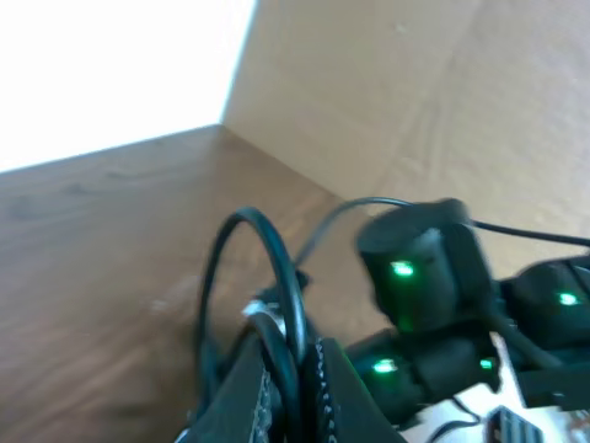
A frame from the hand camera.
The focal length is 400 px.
Is distance camera to the point at 444,106 smaller than 2000 millimeters?
Options: No | Yes
Yes
Along the optical axis, what's the offset from the point at 30,135 to the point at 423,124?
Options: 228 millimeters | 22 millimeters | 48 millimeters | 105 millimeters
228 millimeters
camera to the point at 55,309 longer than camera to the point at 536,316?
Options: No | Yes
Yes
Can you estimate how far the point at 55,309 is from the point at 423,124?
Options: 707 millimeters | 157 millimeters | 1502 millimeters | 333 millimeters
707 millimeters
